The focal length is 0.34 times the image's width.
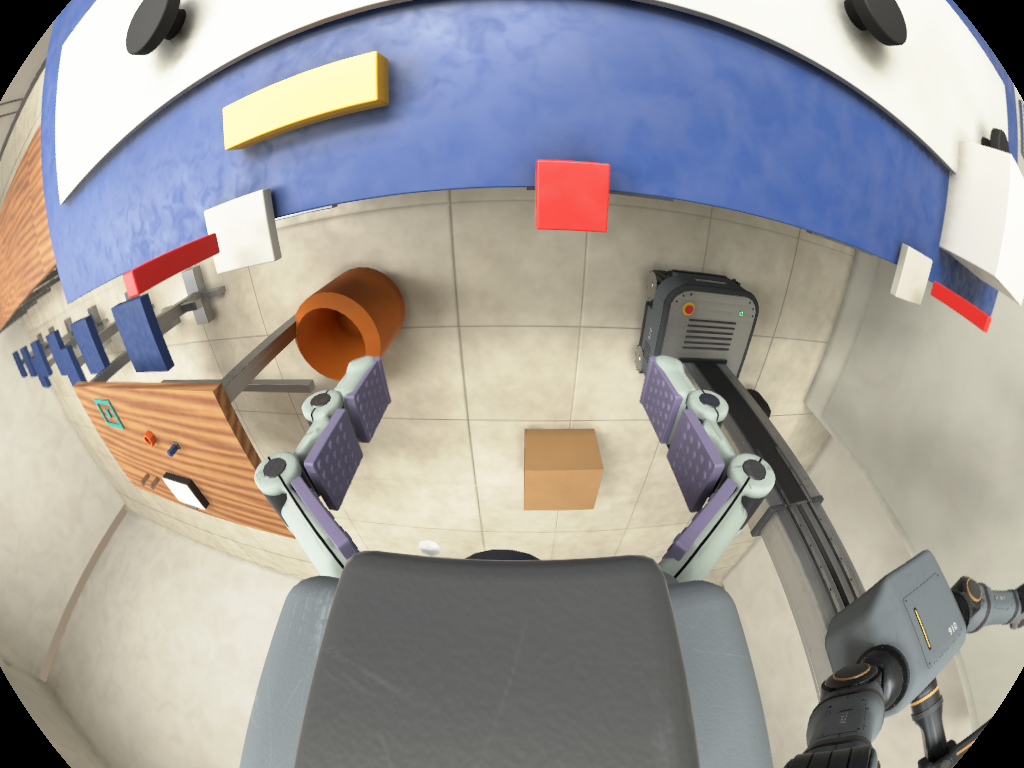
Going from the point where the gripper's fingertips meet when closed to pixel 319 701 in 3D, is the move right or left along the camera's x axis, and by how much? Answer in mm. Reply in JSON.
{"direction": "left", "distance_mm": 16}

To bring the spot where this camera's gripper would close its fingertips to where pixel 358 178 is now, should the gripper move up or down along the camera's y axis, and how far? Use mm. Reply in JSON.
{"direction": "up", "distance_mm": 193}

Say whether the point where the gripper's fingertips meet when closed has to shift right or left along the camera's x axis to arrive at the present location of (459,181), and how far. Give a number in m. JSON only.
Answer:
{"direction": "left", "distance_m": 0.048}

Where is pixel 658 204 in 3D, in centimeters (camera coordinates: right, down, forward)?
(54.5, -66.7, 111.7)

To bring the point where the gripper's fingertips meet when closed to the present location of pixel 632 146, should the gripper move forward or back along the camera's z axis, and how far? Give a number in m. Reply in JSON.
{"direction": "forward", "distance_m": 0.114}

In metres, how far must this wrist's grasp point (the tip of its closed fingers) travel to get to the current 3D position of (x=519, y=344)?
1.34

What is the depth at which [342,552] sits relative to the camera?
0.07 meters

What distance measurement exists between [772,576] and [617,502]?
1.82 metres

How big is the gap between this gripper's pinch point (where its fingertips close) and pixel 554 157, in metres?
0.24

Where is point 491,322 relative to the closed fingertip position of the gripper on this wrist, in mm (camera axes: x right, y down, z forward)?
(-84, -247, 1276)

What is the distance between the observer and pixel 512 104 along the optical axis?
0.24 meters

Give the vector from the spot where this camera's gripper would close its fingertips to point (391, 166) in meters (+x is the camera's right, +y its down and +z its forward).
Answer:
(-0.112, -0.198, 0.129)

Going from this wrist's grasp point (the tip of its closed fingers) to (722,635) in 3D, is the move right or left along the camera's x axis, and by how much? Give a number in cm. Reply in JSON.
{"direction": "right", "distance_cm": 2.9}

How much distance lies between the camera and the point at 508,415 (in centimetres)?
168.4

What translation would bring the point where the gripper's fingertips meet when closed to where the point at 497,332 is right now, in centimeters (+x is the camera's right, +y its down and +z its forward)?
(-6.1, -21.0, 130.1)

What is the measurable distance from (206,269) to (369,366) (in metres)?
1.94

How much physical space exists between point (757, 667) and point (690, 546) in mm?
3819

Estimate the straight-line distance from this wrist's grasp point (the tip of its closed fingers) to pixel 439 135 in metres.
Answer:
0.26

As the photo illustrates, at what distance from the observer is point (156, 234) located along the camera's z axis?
0.906ft

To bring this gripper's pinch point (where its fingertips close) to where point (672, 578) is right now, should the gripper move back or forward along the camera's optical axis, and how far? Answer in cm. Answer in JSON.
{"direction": "back", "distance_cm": 8.2}
